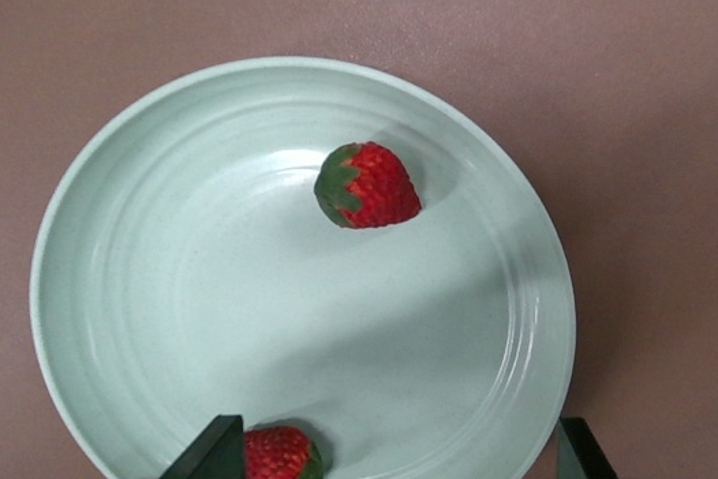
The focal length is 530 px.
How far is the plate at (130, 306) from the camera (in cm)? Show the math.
Real span: about 19.4 cm
Edge pixels: (30, 303), (573, 303)
Span in pixels = 573 - 30 = 543 px
Depth = focal length * real span / span in pixels = 530 * 19.4 / 543 = 18.9 cm
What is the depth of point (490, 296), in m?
0.207
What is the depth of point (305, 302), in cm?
21.1
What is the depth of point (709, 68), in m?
0.194
